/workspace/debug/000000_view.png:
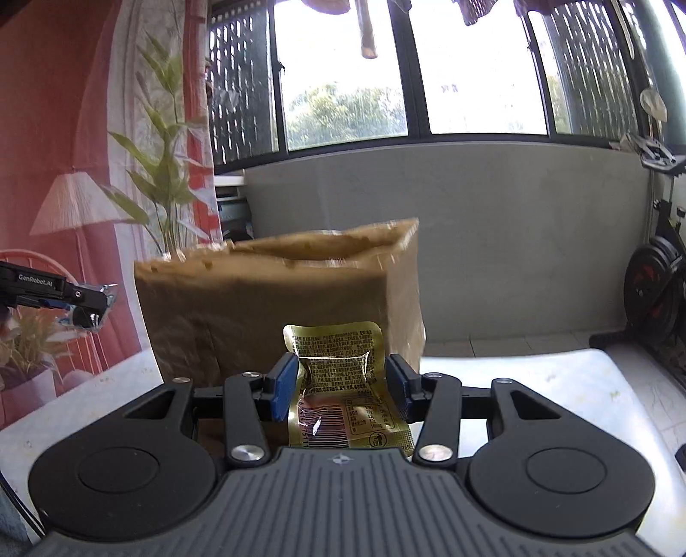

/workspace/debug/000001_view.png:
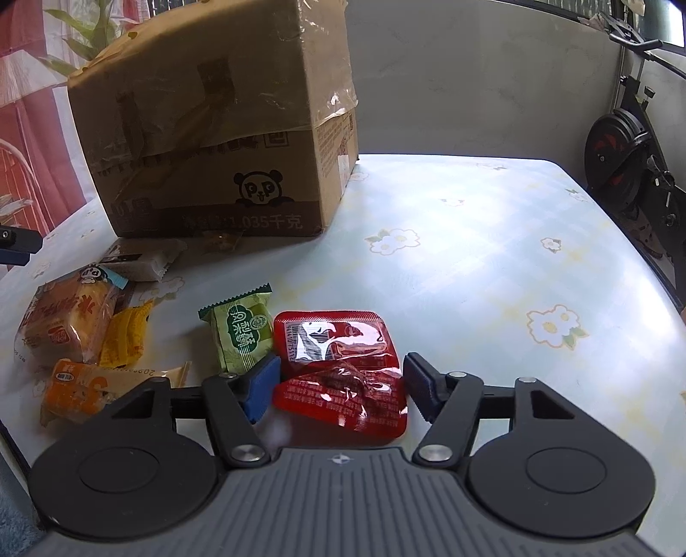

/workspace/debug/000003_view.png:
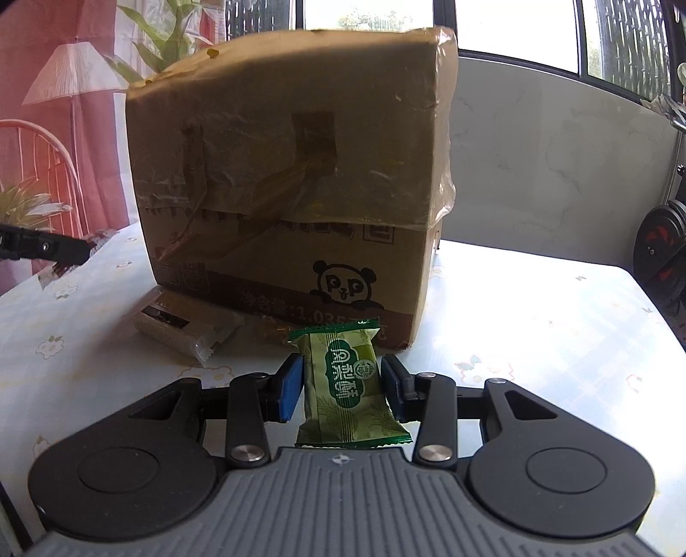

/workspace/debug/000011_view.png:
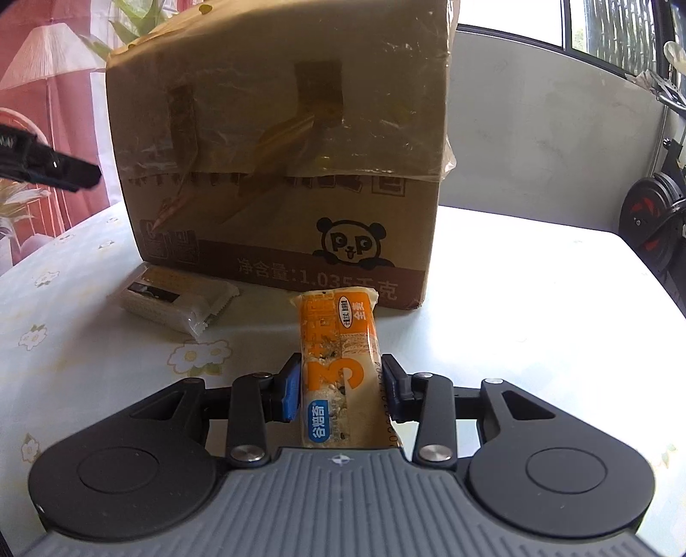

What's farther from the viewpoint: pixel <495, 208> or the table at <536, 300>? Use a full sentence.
Between pixel <495, 208> and the table at <536, 300>, the object deeper in the scene is pixel <495, 208>.
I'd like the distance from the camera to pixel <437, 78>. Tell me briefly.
Pixel <437, 78> sits 0.14 metres from the camera.
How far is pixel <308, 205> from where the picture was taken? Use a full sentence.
The estimated depth of pixel <308, 205> from the camera is 0.20 metres.
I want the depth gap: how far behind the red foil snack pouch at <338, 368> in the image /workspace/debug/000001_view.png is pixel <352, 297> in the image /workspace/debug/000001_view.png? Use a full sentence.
Relative to the red foil snack pouch at <338, 368> in the image /workspace/debug/000001_view.png, pixel <352, 297> in the image /workspace/debug/000001_view.png is further back by 0.09 metres.
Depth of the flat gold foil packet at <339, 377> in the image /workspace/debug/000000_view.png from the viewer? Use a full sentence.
The photo places the flat gold foil packet at <339, 377> in the image /workspace/debug/000000_view.png at a depth of 0.14 metres.
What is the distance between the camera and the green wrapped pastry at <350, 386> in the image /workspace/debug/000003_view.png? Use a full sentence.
The depth at the green wrapped pastry at <350, 386> in the image /workspace/debug/000003_view.png is 0.12 metres.
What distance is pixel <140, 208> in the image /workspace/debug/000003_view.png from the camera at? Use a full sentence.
Along the camera's viewing axis, pixel <140, 208> in the image /workspace/debug/000003_view.png is 0.28 metres out.
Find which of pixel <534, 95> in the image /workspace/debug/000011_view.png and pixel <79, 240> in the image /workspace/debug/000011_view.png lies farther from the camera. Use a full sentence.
Between pixel <534, 95> in the image /workspace/debug/000011_view.png and pixel <79, 240> in the image /workspace/debug/000011_view.png, the more distant from the lens is pixel <534, 95> in the image /workspace/debug/000011_view.png.
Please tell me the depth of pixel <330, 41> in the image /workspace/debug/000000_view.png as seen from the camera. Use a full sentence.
Judging by eye, pixel <330, 41> in the image /workspace/debug/000000_view.png is 1.40 metres from the camera.
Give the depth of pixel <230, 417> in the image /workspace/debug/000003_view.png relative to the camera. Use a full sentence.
Looking through the camera, pixel <230, 417> in the image /workspace/debug/000003_view.png is about 0.07 metres away.
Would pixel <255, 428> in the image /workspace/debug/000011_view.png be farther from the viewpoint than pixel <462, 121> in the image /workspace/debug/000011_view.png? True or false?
false
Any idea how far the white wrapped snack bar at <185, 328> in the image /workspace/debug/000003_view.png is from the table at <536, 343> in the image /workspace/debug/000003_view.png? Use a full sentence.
The vector from the white wrapped snack bar at <185, 328> in the image /workspace/debug/000003_view.png to the table at <536, 343> in the image /workspace/debug/000003_view.png has a length of 0.29 metres.
